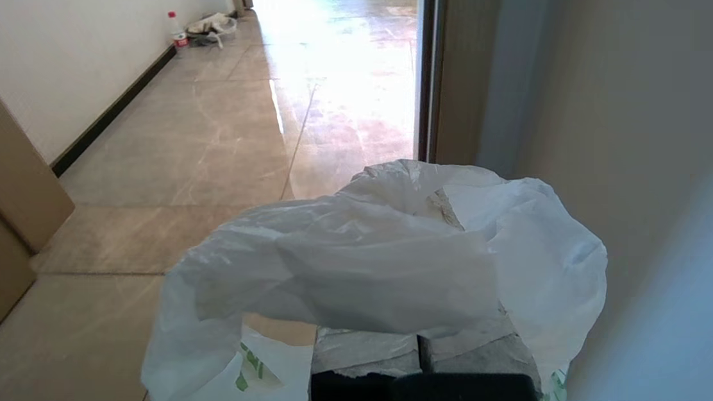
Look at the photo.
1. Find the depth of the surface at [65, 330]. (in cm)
90.8
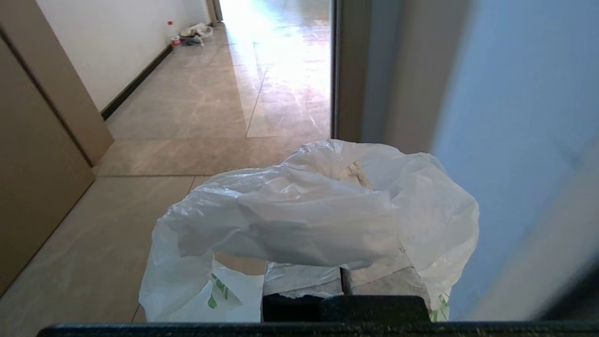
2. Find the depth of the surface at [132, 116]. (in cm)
154.8
